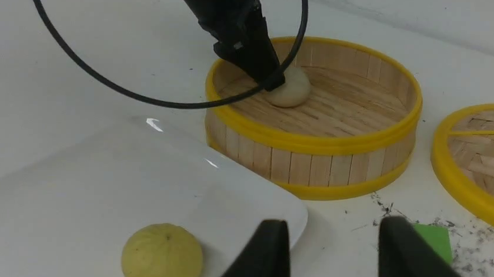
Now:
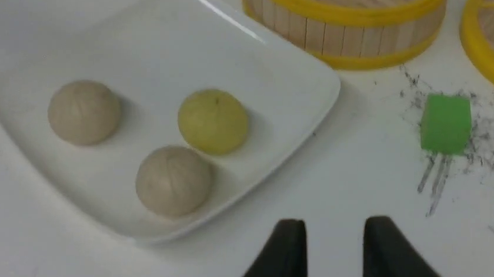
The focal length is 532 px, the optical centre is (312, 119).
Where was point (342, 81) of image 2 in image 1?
[310, 211]
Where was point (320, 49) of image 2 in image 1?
[286, 178]
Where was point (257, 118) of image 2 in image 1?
[215, 255]
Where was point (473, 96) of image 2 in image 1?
[450, 225]
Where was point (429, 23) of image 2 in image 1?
[399, 151]
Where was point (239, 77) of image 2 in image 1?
[198, 210]
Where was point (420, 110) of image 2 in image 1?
hidden
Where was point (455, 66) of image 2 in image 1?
[429, 195]
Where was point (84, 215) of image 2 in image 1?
out of view
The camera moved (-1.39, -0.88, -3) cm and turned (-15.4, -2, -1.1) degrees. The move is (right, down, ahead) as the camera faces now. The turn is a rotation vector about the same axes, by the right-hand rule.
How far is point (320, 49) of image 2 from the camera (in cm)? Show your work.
Same point in image 1: (286, 178)
Lens distortion: small
With the camera's turn undone = (286, 178) rotated by (15.4, 2, 1.1) degrees = (305, 34)
Parallax in x = 305 - 320 = -15 px
Pixels from centre = 305 - 312 = -7 px
Depth = (focal length · move right - pixels from centre · move ahead) / parallax = (532 · (-1.39) - (-7) · (-3)) / (-15) = (-739.48 - 21) / (-15) = -760.48 / (-15) = 50.7 cm
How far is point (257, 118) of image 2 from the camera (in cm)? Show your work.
Same point in image 1: (215, 255)
Lens distortion: small
With the camera's turn undone = (215, 255) rotated by (15.4, 2, 1.1) degrees = (236, 107)
Parallax in x = 236 - 257 = -21 px
Pixels from centre = 236 - 312 = -76 px
Depth = (focal length · move right - pixels from centre · move ahead) / parallax = (532 · (-1.39) - (-76) · (-3)) / (-21) = (-739.48 - 228) / (-21) = -967.48 / (-21) = 46.1 cm
